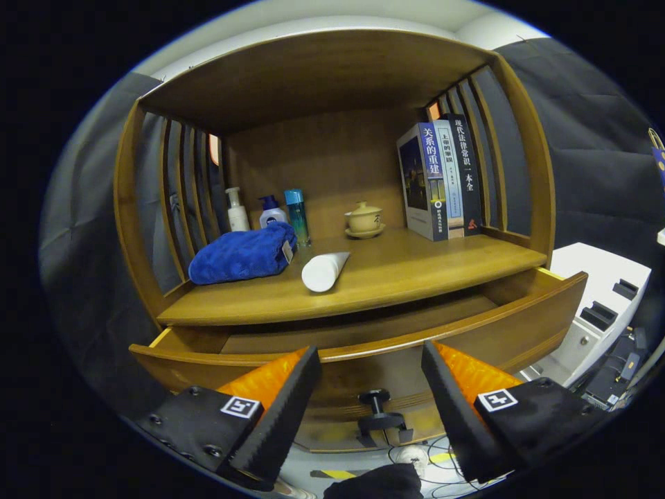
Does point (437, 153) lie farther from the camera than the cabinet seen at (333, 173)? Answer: No.
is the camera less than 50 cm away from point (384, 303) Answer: Yes.
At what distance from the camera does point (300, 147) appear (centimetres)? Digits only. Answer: 54.1
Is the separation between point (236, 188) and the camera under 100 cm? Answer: Yes.
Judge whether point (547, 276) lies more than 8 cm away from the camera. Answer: Yes.
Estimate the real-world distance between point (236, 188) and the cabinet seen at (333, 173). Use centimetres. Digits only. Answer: 25.5
